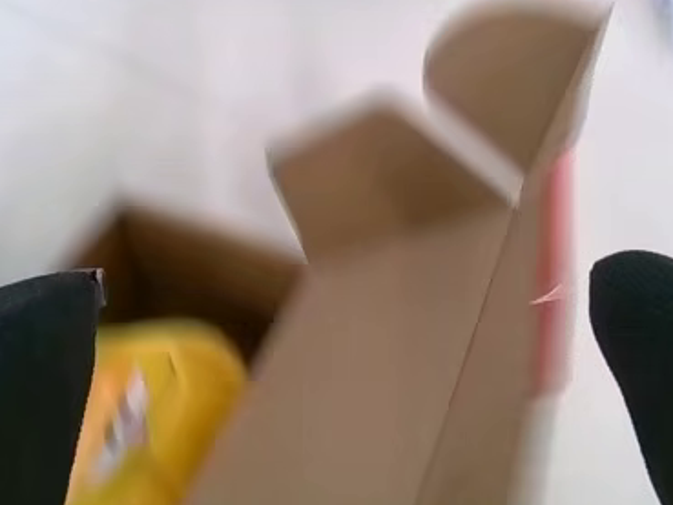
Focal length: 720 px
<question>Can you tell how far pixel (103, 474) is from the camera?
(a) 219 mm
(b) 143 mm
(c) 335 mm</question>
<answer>(a)</answer>
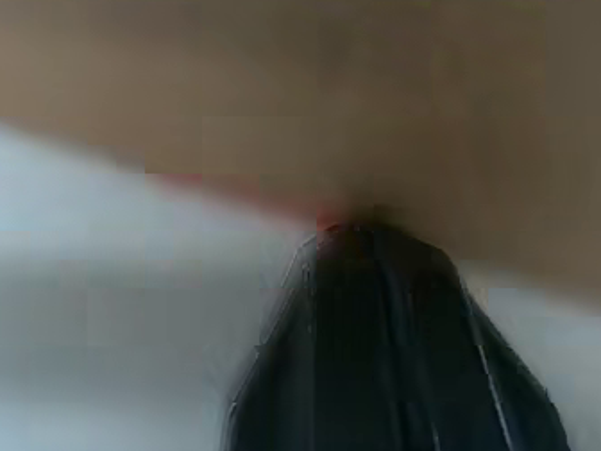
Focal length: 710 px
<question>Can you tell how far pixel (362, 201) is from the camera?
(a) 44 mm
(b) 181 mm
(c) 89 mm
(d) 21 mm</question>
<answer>(c)</answer>
